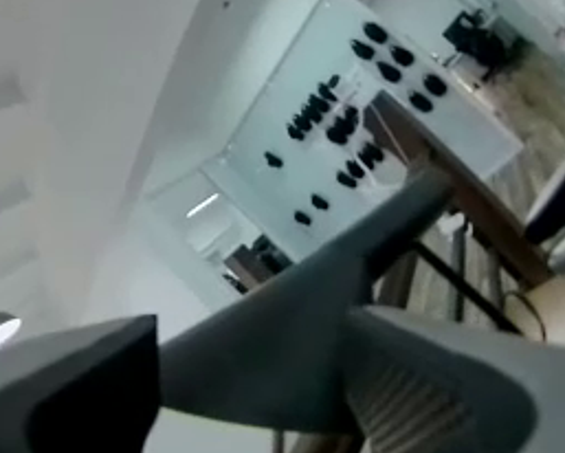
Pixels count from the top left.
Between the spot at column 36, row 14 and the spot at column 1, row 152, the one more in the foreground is the spot at column 36, row 14.
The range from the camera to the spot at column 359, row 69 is 3.0 metres.
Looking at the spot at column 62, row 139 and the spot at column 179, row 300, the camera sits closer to the spot at column 62, row 139.
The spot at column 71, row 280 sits 4.2 metres from the camera.
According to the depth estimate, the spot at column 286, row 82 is 3.4 metres from the camera.
